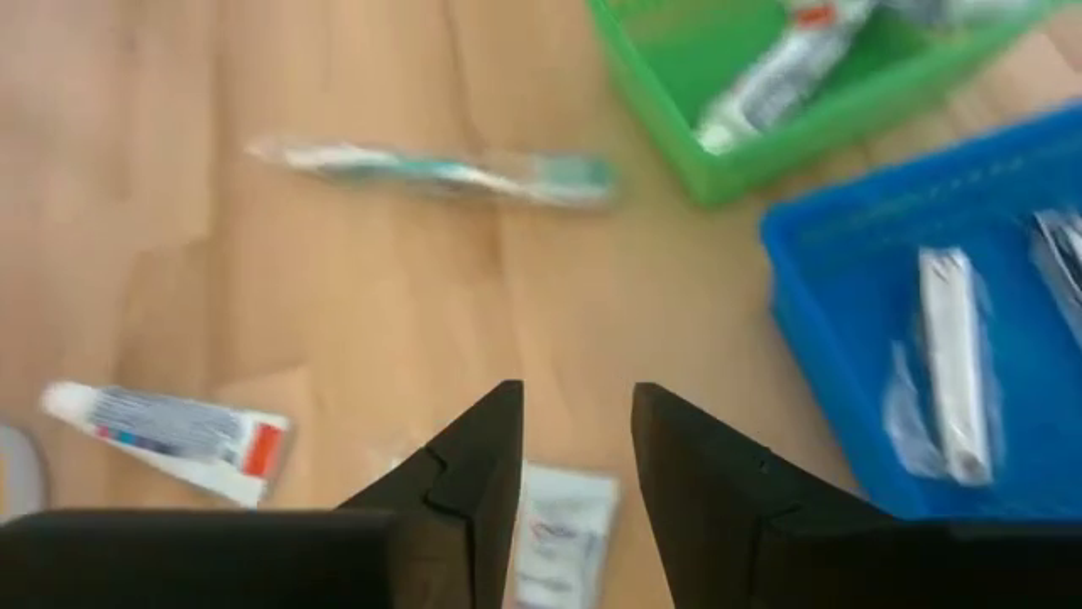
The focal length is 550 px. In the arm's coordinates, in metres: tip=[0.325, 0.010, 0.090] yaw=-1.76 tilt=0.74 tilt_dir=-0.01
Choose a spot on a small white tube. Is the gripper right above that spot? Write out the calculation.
Small white tube: at (560, 515)
Spot straight below the gripper: (609, 455)
Offset right in the image ≈ -0.016 m
Offset up in the image ≈ -0.020 m
Image right, in the arm's axes = (cos(yaw), sin(yaw)) = (cos(-1.76), sin(-1.76)) = (-0.188, -0.982)
Image up, in the arm's axes = (-sin(yaw), cos(yaw)) = (0.982, -0.188)
Move = offset right × image right + offset up × image up = -0.016 × (-0.188, -0.982) + (-0.020) × (0.982, -0.188) = (-0.017, 0.019) m
Goal = tip + move = (0.325, 0.010) + (-0.017, 0.019) = (0.308, 0.029) m
Distance to move = √((-0.017)² + 0.019²) = 0.025 m
Lined up (within 0.02 m)? 0.025 ≥ 0.02, so no
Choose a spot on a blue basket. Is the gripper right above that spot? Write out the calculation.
Blue basket: at (856, 298)
Spot straight below the gripper: (609, 455)
Offset right in the image ≈ 0.096 m
Offset up in the image ≈ 0.057 m
Image right, in the arm's axes = (cos(yaw), sin(yaw)) = (cos(-1.76), sin(-1.76)) = (-0.188, -0.982)
Image up, in the arm's axes = (-sin(yaw), cos(yaw)) = (0.982, -0.188)
Move = offset right × image right + offset up × image up = 0.096 × (-0.188, -0.982) + 0.057 × (0.982, -0.188) = (0.038, -0.105) m
Goal = tip + move = (0.325, 0.010) + (0.038, -0.105) = (0.363, -0.095) m
Distance to move = √(0.038² + (-0.105)²) = 0.112 m
Lined up (within 0.02 m)? 0.112 ≥ 0.02, so no
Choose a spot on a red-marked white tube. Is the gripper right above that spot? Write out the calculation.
Red-marked white tube: at (166, 430)
Spot straight below the gripper: (609, 455)
Offset right in the image ≈ -0.174 m
Offset up in the image ≈ 0.009 m
Image right, in the arm's axes = (cos(yaw), sin(yaw)) = (cos(-1.76), sin(-1.76)) = (-0.188, -0.982)
Image up, in the arm's axes = (-sin(yaw), cos(yaw)) = (0.982, -0.188)
Move = offset right × image right + offset up × image up = -0.174 × (-0.188, -0.982) + 0.009 × (0.982, -0.188) = (0.042, 0.169) m
Goal = tip + move = (0.325, 0.010) + (0.042, 0.169) = (0.367, 0.179) m
Distance to move = √(0.042² + 0.169²) = 0.174 m
Lined up (within 0.02 m)? 0.174 ≥ 0.02, so no
